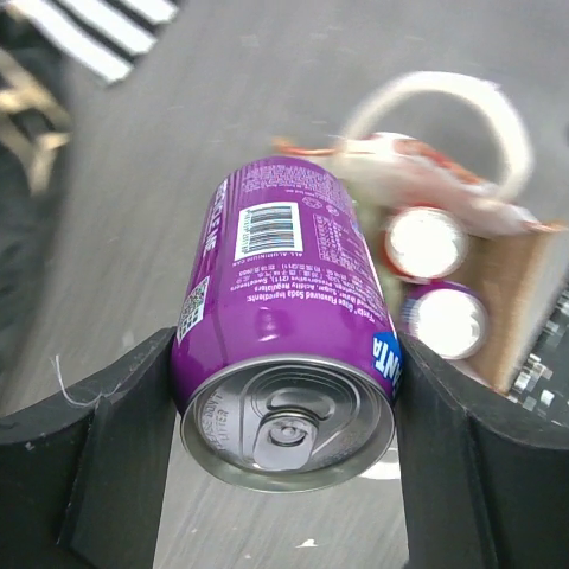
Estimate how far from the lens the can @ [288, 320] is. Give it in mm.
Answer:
109 mm
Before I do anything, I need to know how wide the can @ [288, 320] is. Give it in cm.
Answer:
5.9 cm
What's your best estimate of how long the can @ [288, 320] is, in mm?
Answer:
115 mm
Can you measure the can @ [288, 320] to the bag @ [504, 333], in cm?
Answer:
27.5 cm
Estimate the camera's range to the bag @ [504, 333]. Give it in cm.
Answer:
33.4 cm
